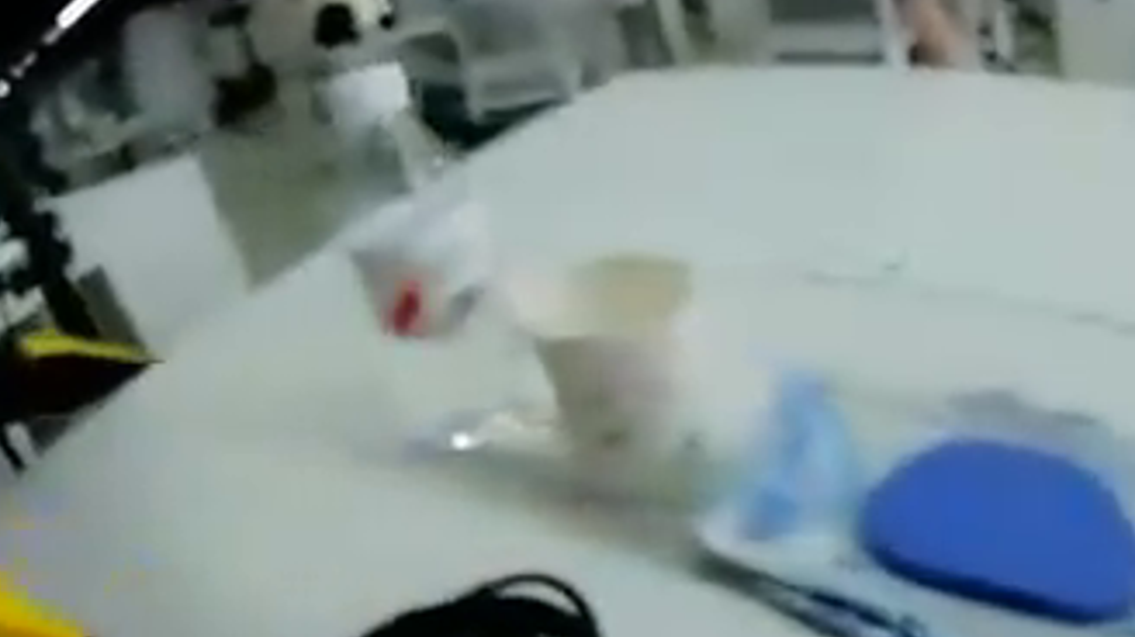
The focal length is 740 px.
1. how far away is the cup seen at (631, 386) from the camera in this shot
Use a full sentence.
The camera is separated from the cup seen at (631, 386) by 25.2 cm.
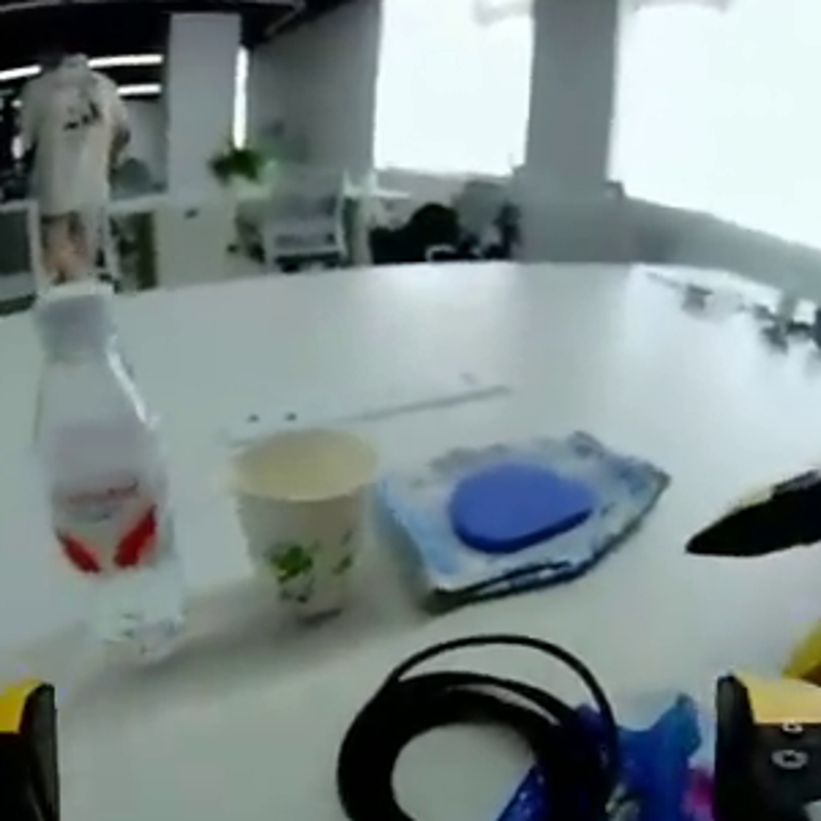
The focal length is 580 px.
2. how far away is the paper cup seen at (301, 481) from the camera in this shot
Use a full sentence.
The camera is separated from the paper cup seen at (301, 481) by 28.7 cm.
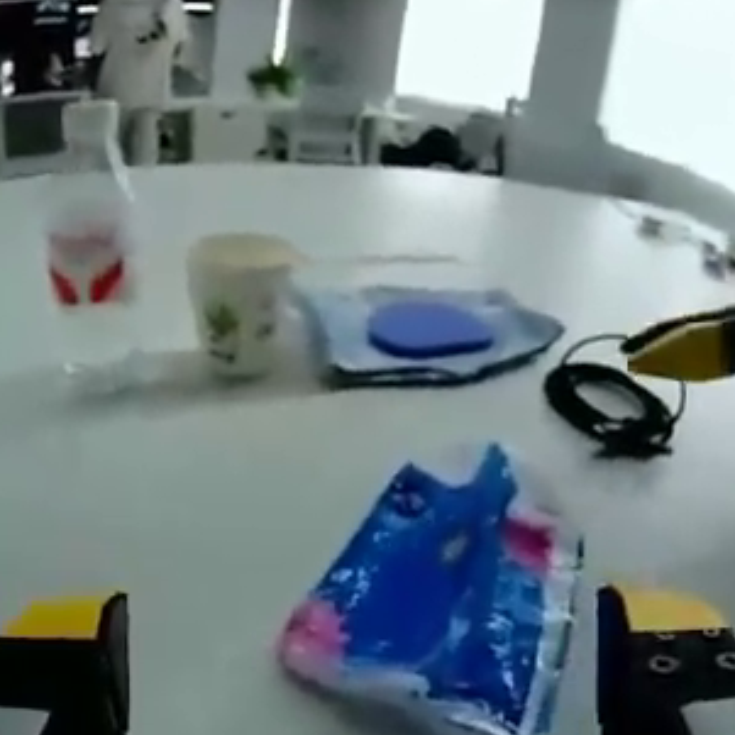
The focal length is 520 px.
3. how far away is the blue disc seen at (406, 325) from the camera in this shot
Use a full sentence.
The camera is separated from the blue disc seen at (406, 325) by 40.8 cm.
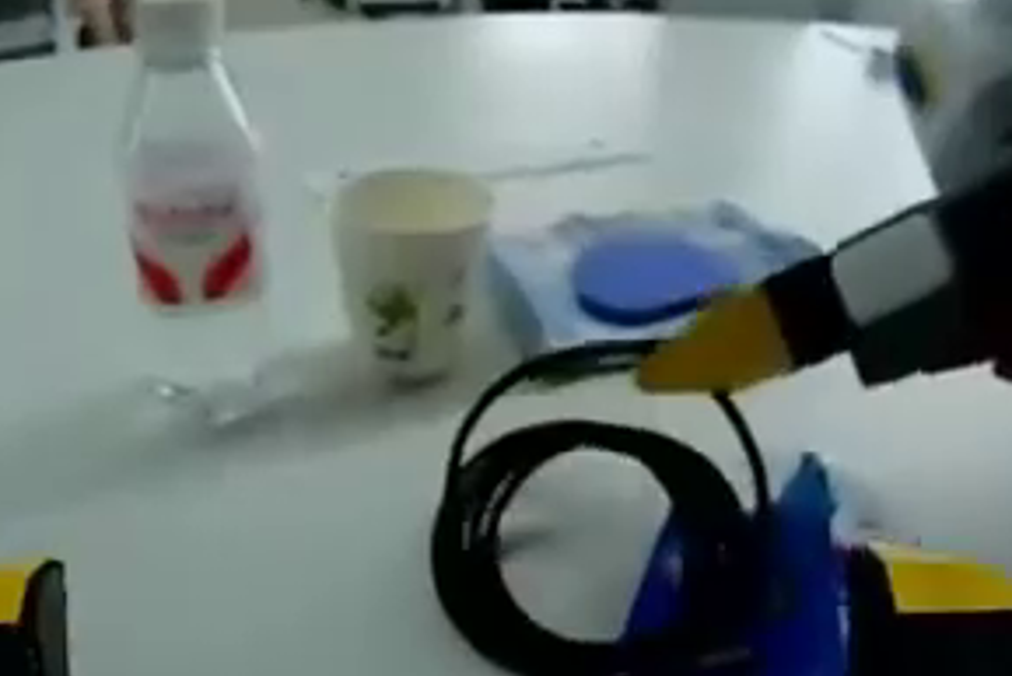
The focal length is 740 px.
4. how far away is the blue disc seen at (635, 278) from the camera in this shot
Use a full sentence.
The camera is separated from the blue disc seen at (635, 278) by 40.8 cm.
